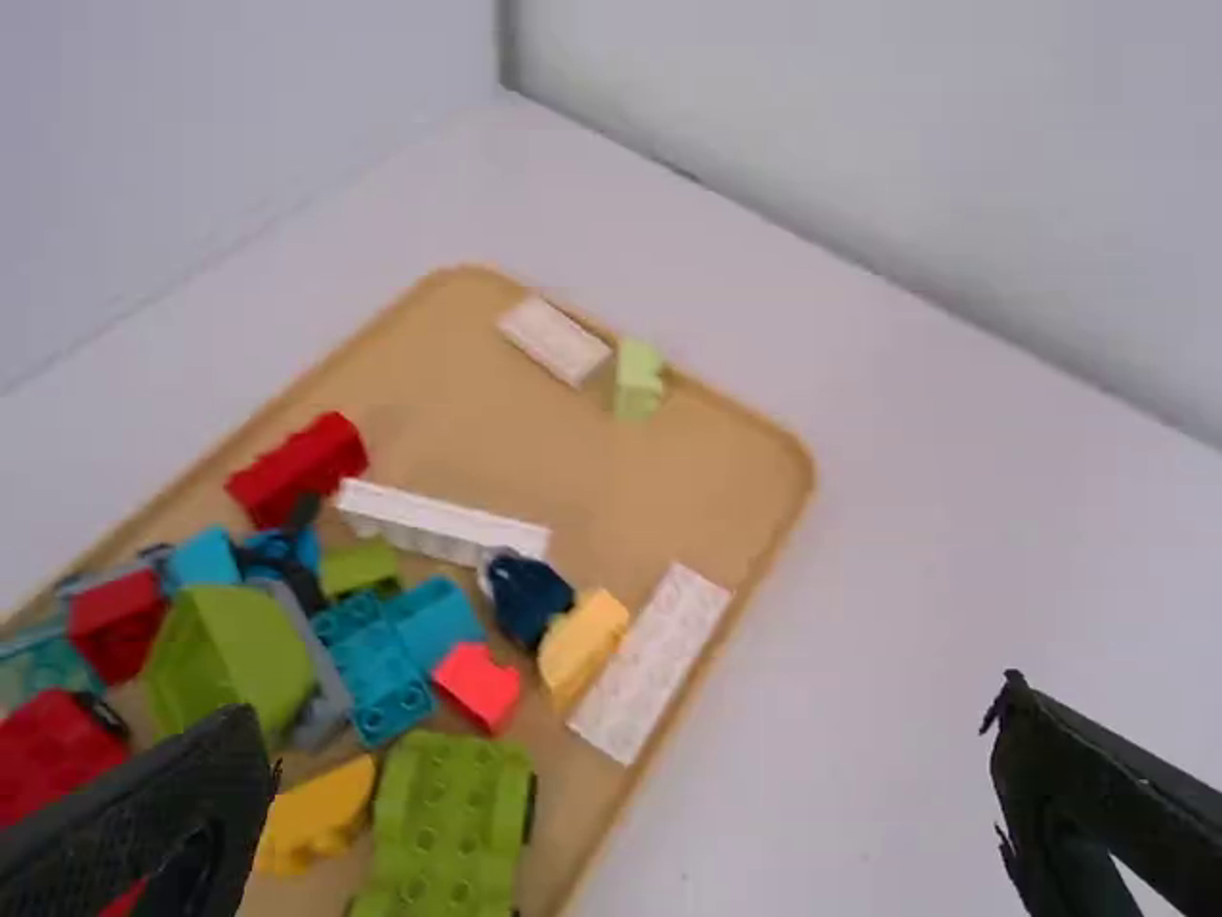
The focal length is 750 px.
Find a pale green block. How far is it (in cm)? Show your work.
Location: (640, 379)
Opposite edges: (638, 341), (638, 419)
Size in pixels = 419 - 341 = 78 px
Actual size ≈ 4.4 cm
Depth = focal length × actual size / size in pixels = 750 × 4.4 / 78 = 42.3 cm
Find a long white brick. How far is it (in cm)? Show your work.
Location: (442, 522)
Opposite edges: (337, 504), (544, 557)
Size in pixels = √((544 - 337)² + (557 - 504)²) = 214 px
Actual size ≈ 9.7 cm
Depth = focal length × actual size / size in pixels = 750 × 9.7 / 214 = 34.0 cm
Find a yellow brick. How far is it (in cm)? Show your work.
Location: (583, 648)
Opposite edges: (544, 685), (617, 599)
Size in pixels = √((617 - 544)² + (685 - 599)²) = 113 px
Actual size ≈ 4.9 cm
Depth = focal length × actual size / size in pixels = 750 × 4.9 / 113 = 32.5 cm
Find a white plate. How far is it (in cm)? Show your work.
Location: (650, 661)
Opposite edges: (597, 747), (703, 577)
Size in pixels = √((703 - 597)² + (747 - 577)²) = 200 px
Actual size ≈ 9.6 cm
Depth = focal length × actual size / size in pixels = 750 × 9.6 / 200 = 36.0 cm
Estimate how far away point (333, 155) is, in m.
0.494
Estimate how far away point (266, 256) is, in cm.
47.3
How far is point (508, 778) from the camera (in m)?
0.288
